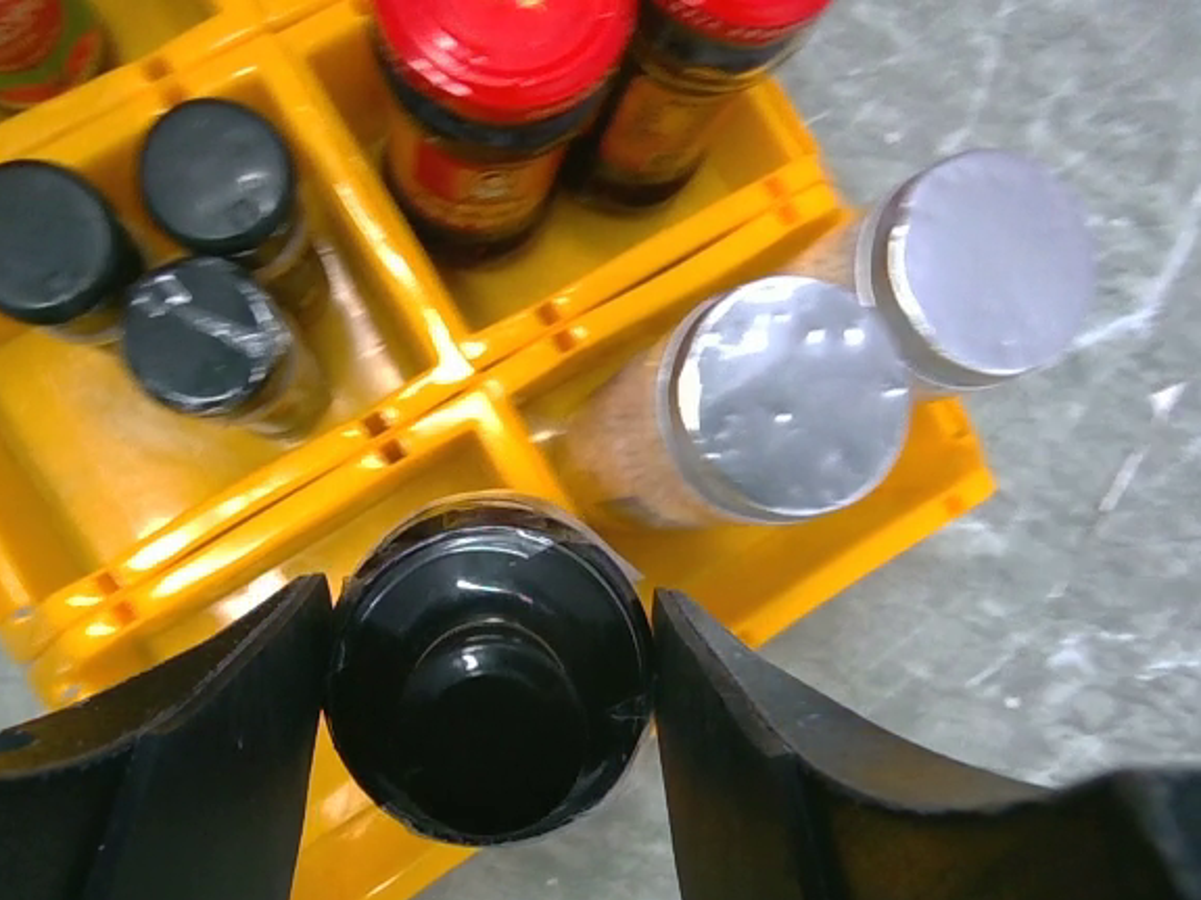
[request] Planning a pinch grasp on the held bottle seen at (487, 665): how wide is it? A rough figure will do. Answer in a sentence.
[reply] The physical width of the held bottle seen at (487, 665) comes out to 5 cm.
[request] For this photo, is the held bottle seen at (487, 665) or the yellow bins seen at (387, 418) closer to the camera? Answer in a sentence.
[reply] Between the held bottle seen at (487, 665) and the yellow bins seen at (387, 418), the one closer to the camera is the held bottle.
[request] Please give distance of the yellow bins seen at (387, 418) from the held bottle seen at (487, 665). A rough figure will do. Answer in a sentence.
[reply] As the crow flies, the yellow bins seen at (387, 418) to the held bottle seen at (487, 665) is 14 cm.
